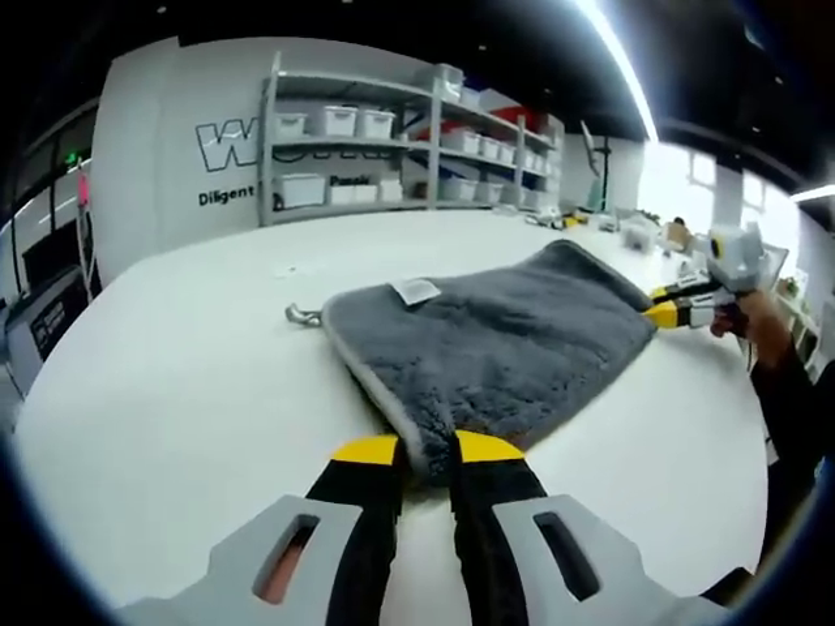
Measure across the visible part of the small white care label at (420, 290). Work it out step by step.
Physical size ~ 3.0 cm
Endpoints: (399, 294), (436, 288)
Apparent size = sqrt((436 - 399)**2 + (294 - 288)**2) = 37 px
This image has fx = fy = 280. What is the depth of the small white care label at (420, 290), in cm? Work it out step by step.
Distance from the camera = focal length * physical size / apparent size = 280 * 3.0 / 37 = 22.7 cm
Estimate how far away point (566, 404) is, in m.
0.14
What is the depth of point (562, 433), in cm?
13.1
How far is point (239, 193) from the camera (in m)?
1.91
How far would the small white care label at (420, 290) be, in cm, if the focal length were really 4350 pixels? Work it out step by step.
Distance from the camera = focal length * physical size / apparent size = 4350 * 3.0 / 37 = 352.7 cm
